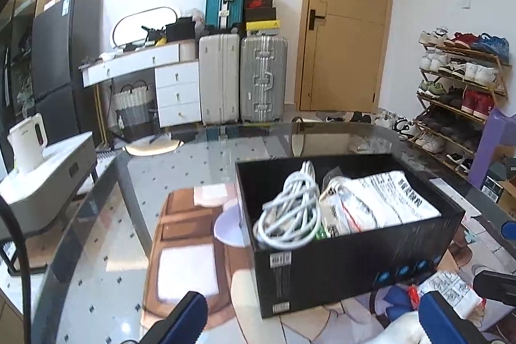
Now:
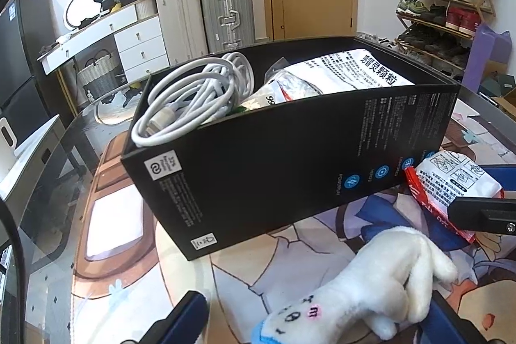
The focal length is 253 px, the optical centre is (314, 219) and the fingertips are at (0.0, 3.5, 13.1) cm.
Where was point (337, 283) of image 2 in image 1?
[377, 340]
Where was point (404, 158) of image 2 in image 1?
[420, 261]
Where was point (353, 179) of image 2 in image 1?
[385, 275]
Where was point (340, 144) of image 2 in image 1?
[383, 255]
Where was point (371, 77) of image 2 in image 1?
[403, 198]
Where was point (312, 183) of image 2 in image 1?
[360, 277]
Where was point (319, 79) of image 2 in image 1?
[369, 198]
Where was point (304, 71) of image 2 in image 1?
[359, 190]
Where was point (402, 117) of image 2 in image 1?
[424, 237]
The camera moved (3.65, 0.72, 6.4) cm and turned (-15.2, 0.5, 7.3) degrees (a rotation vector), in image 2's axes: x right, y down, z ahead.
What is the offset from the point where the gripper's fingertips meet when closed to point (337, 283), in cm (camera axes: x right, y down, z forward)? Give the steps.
Match in image 1: (377, 340)
Lens distortion: too large to triangulate
Depth by eye ≈ 9.5 cm
Right of the camera = (x − centre x) × depth ÷ focal length = (337 − 314) × 9.5 ÷ 253 = 0.9 cm
Down from the camera = (y − centre y) × depth ÷ focal length = (283 − 219) × 9.5 ÷ 253 = 2.4 cm
From the fingertips = (right, down, depth) − fingertips = (0.9, 2.4, 9.5) − (0.0, 3.5, 13.1) = (0.9, -1.1, -3.6) cm
Between the fingers? no
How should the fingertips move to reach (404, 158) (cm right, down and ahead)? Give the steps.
Match in image 1: (420, 261)
Lens distortion: too large to triangulate
Depth by eye ≈ 14.7 cm
Right of the camera ≈ 5.6 cm
Down from the camera ≈ -3.8 cm
From the fingertips = (right, down, depth) − fingertips = (5.6, -3.8, 14.7) − (0.0, 3.5, 13.1) = (5.6, -7.3, 1.6) cm
Between the fingers? no
